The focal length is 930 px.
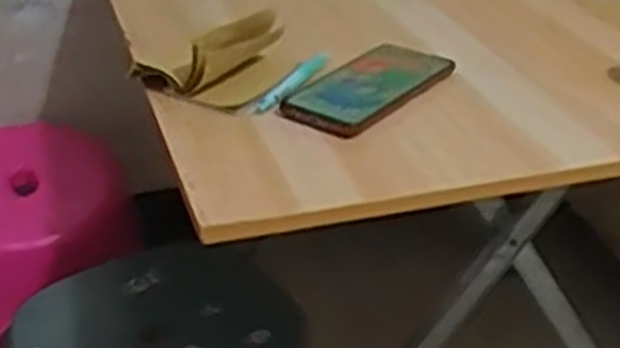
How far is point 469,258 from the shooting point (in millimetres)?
969

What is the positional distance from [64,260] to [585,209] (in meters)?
0.759

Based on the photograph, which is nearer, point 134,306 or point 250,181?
point 250,181

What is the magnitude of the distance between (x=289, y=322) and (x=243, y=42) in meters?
0.280

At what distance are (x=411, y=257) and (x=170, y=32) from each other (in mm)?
365

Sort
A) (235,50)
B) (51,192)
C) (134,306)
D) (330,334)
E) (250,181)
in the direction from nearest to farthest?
(250,181), (235,50), (134,306), (330,334), (51,192)

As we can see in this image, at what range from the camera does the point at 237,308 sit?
0.924 m

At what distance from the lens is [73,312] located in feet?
2.937

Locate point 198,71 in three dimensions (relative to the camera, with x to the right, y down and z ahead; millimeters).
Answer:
(-94, -86, 776)

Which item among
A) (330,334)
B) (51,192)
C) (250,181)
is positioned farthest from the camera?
(51,192)

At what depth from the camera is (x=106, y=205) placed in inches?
45.39

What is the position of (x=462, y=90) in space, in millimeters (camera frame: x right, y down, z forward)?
(133, -73, 829)

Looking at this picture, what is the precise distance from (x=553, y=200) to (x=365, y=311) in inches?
9.24

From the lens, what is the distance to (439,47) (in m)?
0.916

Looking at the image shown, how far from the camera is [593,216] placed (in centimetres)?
138.2

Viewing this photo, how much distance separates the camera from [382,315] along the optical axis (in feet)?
3.309

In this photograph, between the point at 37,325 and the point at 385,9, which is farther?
the point at 385,9

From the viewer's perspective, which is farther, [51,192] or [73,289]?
[51,192]

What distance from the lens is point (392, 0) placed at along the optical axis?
1.049 metres

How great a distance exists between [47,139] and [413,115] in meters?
0.626

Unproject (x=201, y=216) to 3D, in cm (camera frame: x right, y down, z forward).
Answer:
(-7.5, 2.9, 63.6)

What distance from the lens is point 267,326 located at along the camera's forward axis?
2.965 ft

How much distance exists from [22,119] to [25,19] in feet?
0.475
